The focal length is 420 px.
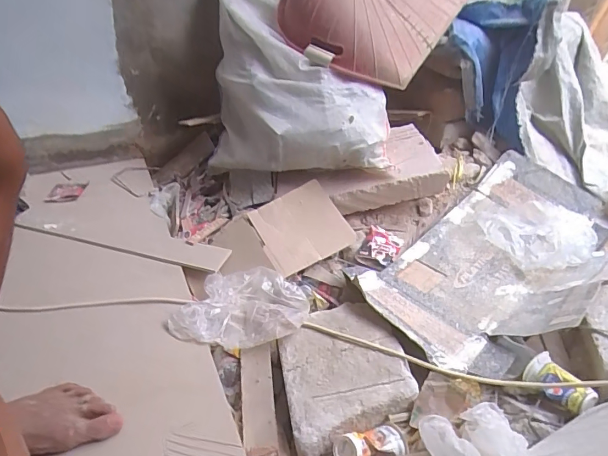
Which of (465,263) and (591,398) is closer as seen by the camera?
(591,398)

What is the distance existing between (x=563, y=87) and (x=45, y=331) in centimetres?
133.4

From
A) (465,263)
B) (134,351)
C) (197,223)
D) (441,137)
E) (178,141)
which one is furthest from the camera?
(178,141)

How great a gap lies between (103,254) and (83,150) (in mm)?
434

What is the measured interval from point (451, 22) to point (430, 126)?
26.4 cm

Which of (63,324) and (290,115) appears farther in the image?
(290,115)

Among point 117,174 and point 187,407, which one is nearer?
point 187,407

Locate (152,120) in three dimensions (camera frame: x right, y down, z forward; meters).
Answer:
(-0.459, -0.324, 1.281)

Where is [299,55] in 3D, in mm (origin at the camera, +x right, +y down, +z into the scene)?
(-9, -396, 975)

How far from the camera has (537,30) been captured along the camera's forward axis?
96.5cm

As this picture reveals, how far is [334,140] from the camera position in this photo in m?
0.945

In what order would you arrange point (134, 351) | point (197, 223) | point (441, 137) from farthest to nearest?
point (441, 137) > point (197, 223) > point (134, 351)

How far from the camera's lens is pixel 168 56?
1.179m

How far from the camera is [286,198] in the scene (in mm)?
982

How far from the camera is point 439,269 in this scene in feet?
3.004

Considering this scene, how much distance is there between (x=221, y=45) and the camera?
1.137 metres

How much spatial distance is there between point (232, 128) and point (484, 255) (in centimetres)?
68.3

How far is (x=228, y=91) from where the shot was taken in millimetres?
1096

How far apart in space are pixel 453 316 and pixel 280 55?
684mm

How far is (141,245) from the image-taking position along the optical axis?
38.03 inches

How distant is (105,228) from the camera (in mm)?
1026

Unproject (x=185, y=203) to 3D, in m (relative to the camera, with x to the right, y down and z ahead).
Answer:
(-0.325, -0.067, 1.164)

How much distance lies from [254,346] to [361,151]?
0.478m
